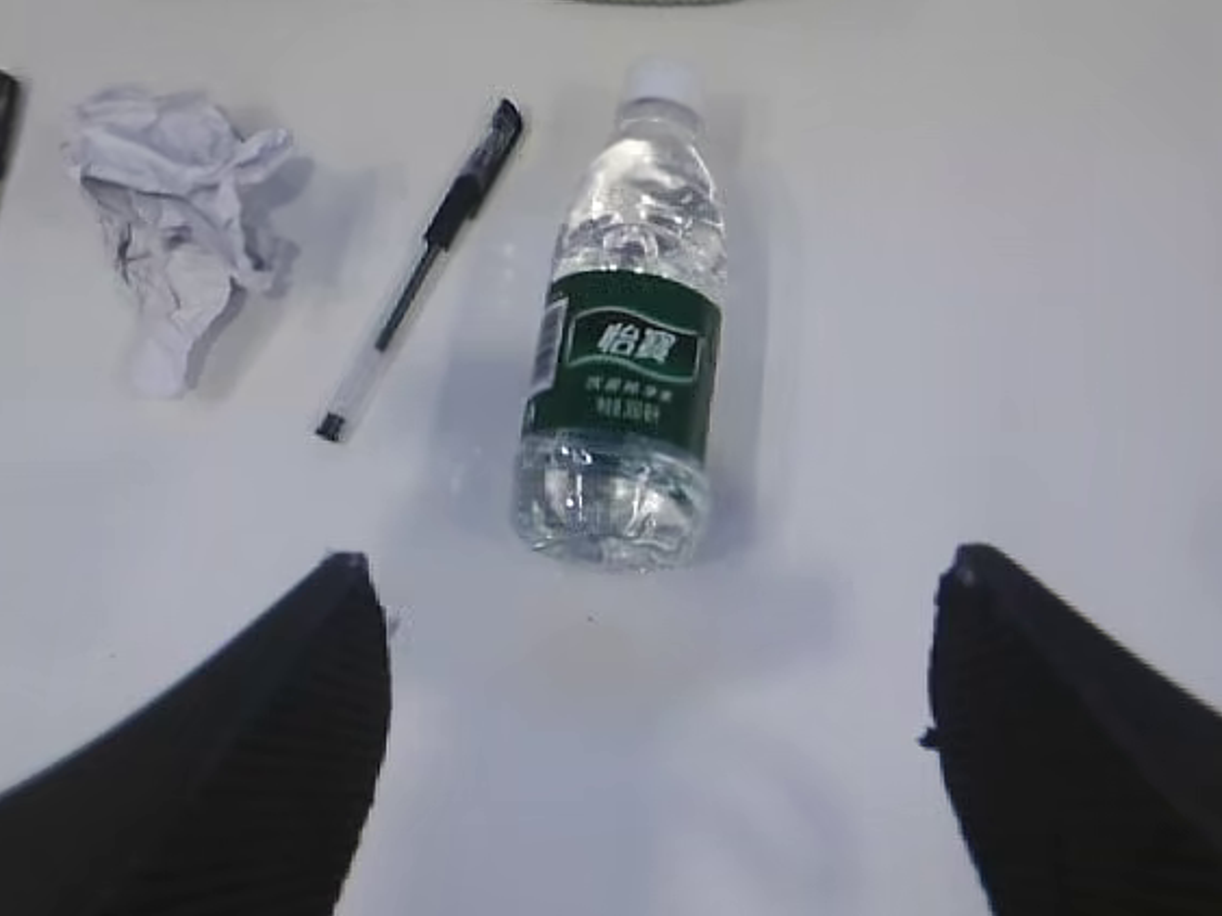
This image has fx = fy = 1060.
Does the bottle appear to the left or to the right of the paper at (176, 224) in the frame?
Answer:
right
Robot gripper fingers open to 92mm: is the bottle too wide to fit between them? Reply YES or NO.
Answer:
NO
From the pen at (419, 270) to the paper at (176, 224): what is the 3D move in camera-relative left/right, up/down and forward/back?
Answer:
left 75mm; up 13mm; back 34mm
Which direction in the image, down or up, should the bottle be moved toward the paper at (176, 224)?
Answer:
up
